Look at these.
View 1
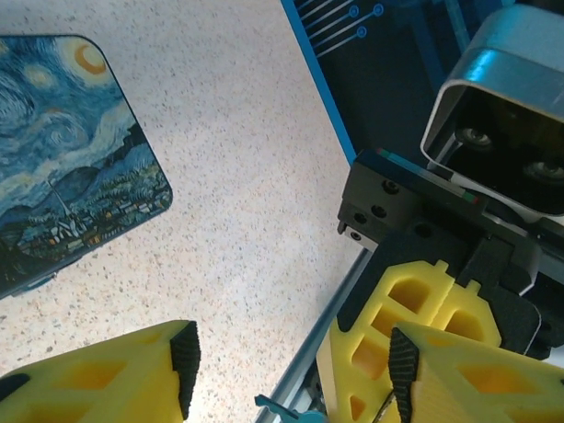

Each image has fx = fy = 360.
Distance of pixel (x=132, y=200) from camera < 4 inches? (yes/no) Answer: No
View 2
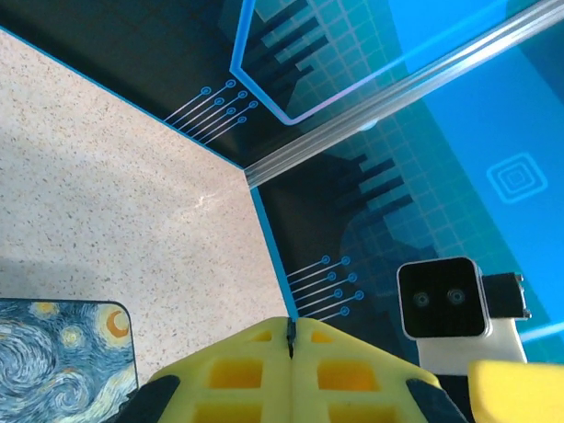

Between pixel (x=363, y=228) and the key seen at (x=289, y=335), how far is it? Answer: Approx. 26.6 inches
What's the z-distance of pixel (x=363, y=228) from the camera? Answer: Approx. 28.9 inches
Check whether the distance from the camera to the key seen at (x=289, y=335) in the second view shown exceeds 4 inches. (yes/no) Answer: No
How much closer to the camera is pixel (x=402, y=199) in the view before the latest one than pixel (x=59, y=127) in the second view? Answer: 10.6 inches
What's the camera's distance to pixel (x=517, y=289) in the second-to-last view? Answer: Approx. 4.4 inches
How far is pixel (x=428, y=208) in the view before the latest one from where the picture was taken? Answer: Approx. 5.0 inches
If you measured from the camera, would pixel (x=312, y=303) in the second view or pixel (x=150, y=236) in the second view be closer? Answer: Pixel (x=150, y=236) in the second view
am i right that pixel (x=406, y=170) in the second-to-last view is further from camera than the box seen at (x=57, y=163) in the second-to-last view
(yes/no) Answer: No
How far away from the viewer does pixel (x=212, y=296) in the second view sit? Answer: Approx. 20.1 inches
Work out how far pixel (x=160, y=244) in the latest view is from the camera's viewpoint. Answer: Approx. 18.3 inches
